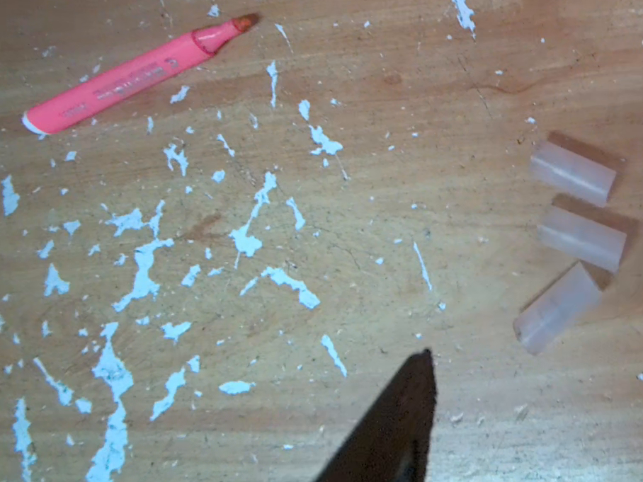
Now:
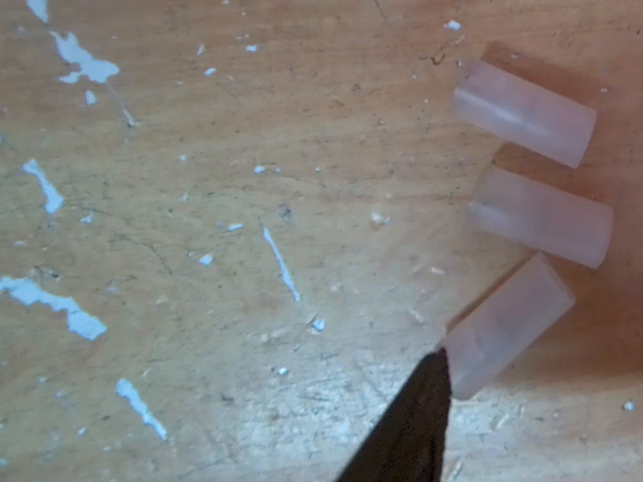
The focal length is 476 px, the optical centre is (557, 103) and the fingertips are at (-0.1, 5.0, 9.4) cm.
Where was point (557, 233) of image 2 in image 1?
[592, 251]
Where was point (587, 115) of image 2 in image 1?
[611, 174]
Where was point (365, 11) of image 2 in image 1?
[479, 112]
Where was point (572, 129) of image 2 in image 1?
[602, 183]
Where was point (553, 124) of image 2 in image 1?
[590, 179]
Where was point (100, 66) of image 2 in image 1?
[332, 144]
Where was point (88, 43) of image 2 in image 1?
[327, 131]
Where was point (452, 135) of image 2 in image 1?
[528, 187]
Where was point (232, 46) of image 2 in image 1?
[404, 133]
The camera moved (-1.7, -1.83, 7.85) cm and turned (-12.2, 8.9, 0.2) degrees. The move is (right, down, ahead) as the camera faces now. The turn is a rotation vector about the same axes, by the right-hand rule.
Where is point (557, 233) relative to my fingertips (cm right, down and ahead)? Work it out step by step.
Same point in image 1: (592, 251)
Lens distortion: small
Without the rotation = (592, 251) rotated by (12.2, -8.9, -0.2) degrees = (518, 145)
Disparity in y = 145 - 233 = -88 px
Pixels from centre = 145 - 103 = 42 px
Depth = (focal length · move down - pixels from centre · move ahead) / disparity = (476 · (-1.83) - 42 · 7.85) / (-88) = (-871.08 - 329.7) / (-88) = -1200.78 / (-88) = 13.6 cm
Right of the camera ≈ 0.0 cm
Down from the camera ≈ 3.5 cm
From the fingertips = (right, down, depth) - fingertips = (0.0, 3.5, 13.6) - (-0.1, 5.0, 9.4) = (0.1, -1.5, 4.2) cm
Between the fingers? no
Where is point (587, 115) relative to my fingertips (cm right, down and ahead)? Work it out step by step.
Same point in image 1: (611, 174)
Lens distortion: small
Without the rotation = (611, 174) rotated by (12.2, -8.9, -0.2) degrees = (536, 72)
Disparity in x = 536 - 587 = -51 px
Pixels from centre = 536 - 557 = -21 px
Depth = (focal length · move right - pixels from centre · move ahead) / disparity = (476 · (-1.7) - (-21) · 7.85) / (-51) = (-809.2 - (-164.85)) / (-51) = -644.35 / (-51) = 12.6 cm
Right of the camera = (x - centre x) · depth / focal length = (587 - 557) · 12.6 / 476 = 0.8 cm
Down from the camera = (y - centre y) · depth / focal length = (115 - 103) · 12.6 / 476 = 0.3 cm
From the fingertips = (right, down, depth) - fingertips = (0.8, 0.3, 12.6) - (-0.1, 5.0, 9.4) = (0.9, -4.7, 3.2) cm
Between the fingers? no
